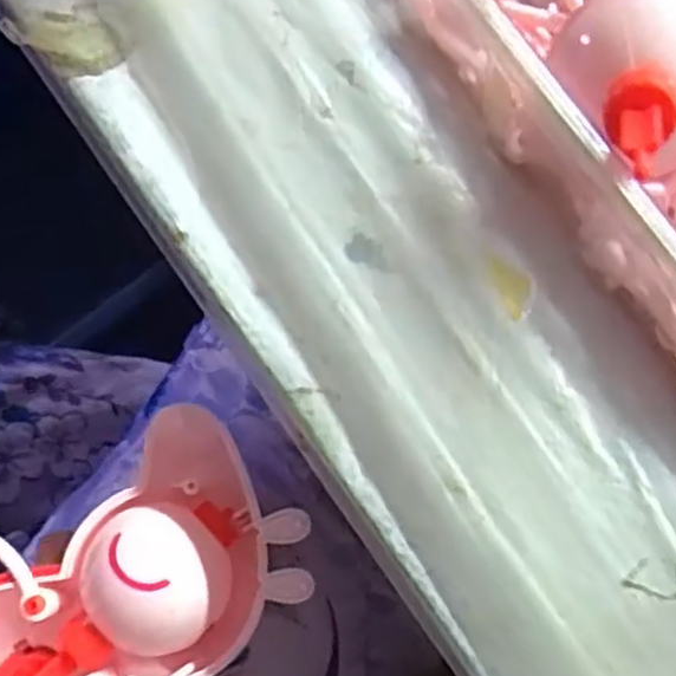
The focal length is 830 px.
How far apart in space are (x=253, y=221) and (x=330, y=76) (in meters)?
0.040

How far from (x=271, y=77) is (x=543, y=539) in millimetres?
118

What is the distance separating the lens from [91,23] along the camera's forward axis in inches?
7.77

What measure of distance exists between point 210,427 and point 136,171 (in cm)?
6.1

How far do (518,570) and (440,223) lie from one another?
0.074 meters

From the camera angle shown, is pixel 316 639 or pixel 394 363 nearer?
pixel 394 363

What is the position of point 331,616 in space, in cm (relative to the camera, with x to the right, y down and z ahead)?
(-0.2, 7.6, 22.6)

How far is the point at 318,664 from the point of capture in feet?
0.751

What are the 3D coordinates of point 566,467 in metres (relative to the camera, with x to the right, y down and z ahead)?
(0.045, 0.025, 0.161)

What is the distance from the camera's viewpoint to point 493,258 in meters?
0.177

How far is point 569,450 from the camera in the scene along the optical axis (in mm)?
162

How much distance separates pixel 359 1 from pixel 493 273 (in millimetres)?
75

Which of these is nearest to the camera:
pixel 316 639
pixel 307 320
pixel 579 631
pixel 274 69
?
pixel 579 631

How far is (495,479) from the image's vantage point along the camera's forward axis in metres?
0.160

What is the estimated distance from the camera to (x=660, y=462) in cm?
16.0

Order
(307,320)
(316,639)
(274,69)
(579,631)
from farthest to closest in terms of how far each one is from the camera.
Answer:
(316,639), (274,69), (307,320), (579,631)

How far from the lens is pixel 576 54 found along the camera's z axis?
0.500ft

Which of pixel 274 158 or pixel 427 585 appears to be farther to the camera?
pixel 274 158

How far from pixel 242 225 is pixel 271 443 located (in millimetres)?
74

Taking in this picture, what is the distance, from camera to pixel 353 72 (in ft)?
0.627

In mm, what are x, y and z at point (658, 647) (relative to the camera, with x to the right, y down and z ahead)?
(59, 56, 149)

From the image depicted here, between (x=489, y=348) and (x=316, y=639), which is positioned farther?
(x=316, y=639)

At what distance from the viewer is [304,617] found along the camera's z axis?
225 millimetres
